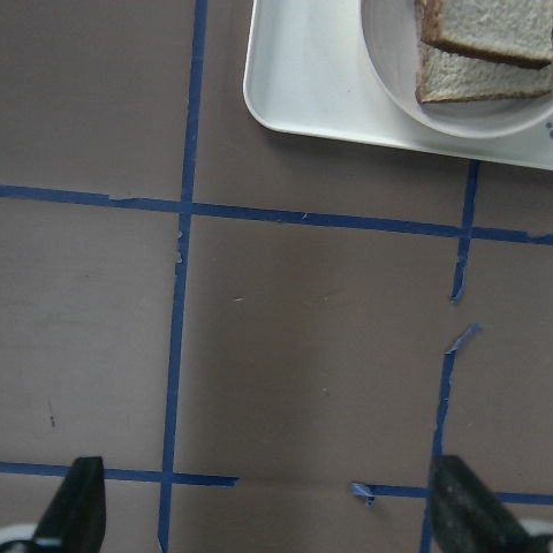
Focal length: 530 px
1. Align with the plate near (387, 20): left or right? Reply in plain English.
To grasp the plate near (387, 20), the jaws have to slide right.
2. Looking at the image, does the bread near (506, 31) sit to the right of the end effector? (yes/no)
Yes.
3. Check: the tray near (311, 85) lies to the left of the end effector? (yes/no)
No.
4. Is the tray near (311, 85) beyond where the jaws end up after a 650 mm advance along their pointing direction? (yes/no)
No.
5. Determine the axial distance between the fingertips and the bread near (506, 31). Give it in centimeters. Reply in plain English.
Projected onto the approach axis, the distance from the fingertips to the bread near (506, 31) comes to 26.7 cm.
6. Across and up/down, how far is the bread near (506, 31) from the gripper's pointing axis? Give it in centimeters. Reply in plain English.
The sideways and vertical offset from the gripper's axis to the bread near (506, 31) is 20.0 cm to the right and 21.5 cm up.
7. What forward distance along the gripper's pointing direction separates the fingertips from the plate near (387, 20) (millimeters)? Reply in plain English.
Looking down the gripper's axis, the fingertips are behind the plate near (387, 20) by 305 mm.
